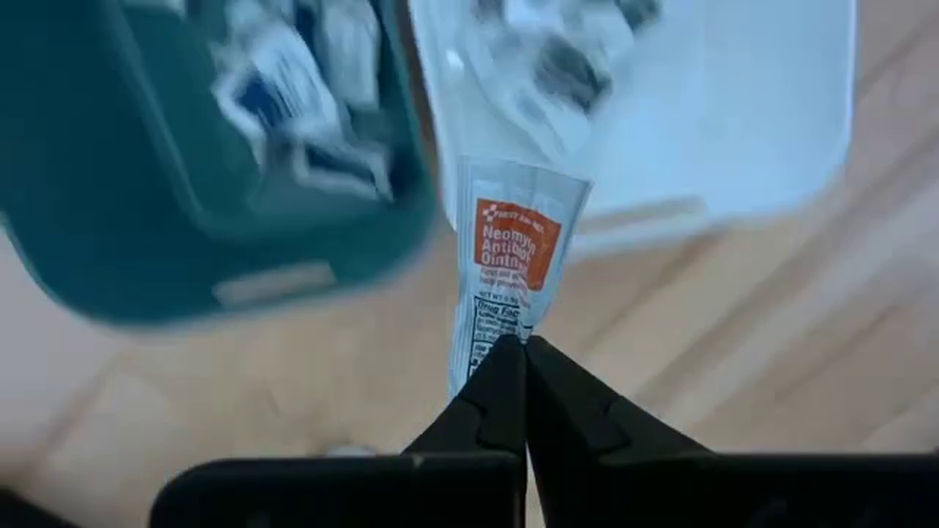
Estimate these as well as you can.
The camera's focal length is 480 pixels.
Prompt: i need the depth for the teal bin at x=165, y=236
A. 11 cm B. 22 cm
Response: B.

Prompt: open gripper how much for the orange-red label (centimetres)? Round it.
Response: 2 cm

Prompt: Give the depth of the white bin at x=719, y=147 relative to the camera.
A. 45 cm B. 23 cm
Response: B.

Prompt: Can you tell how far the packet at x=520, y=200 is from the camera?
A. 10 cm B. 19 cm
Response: A.

